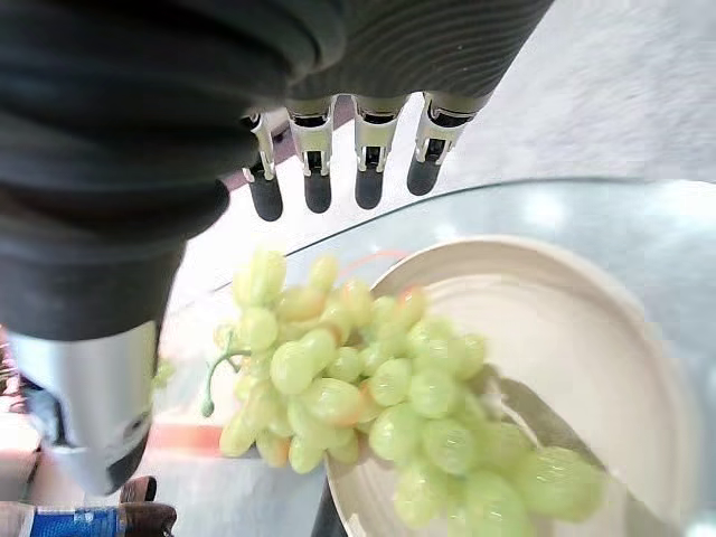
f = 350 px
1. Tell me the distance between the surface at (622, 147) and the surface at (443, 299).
47.6 centimetres
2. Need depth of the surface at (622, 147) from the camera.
49.2 centimetres
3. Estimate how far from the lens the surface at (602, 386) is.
14.7 centimetres
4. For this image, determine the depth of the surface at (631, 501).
12.3 centimetres
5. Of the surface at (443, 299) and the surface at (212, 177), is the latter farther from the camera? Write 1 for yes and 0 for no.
0
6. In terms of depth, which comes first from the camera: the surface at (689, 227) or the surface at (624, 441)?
the surface at (624, 441)
